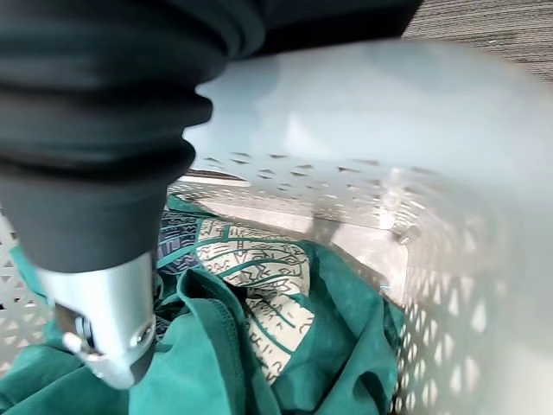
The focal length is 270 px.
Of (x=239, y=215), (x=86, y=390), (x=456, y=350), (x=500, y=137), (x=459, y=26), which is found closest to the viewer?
(x=500, y=137)

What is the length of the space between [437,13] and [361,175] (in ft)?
2.00

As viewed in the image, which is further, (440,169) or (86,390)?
(86,390)

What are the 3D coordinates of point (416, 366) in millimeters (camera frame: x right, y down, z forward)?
(86, 83, 155)

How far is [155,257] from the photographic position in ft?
0.28

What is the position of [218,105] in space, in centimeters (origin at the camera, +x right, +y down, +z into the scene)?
(-1.4, -3.5, 8.4)

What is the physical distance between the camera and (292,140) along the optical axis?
0.277ft

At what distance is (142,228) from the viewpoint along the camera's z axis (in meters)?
0.06

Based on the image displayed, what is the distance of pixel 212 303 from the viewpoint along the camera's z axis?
6.06 inches

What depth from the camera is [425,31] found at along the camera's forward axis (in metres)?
0.51

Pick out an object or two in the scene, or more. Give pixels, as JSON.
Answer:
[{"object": "teal garment", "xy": [284, 364]}, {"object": "basket wall", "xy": [364, 207]}]

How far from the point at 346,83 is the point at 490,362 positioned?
0.305 feet

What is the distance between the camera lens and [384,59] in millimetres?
63

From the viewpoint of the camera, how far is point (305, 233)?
0.784 feet

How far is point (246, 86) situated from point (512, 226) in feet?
0.27

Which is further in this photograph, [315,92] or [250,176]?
[250,176]

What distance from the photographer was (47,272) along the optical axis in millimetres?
71

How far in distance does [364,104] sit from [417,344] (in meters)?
0.15
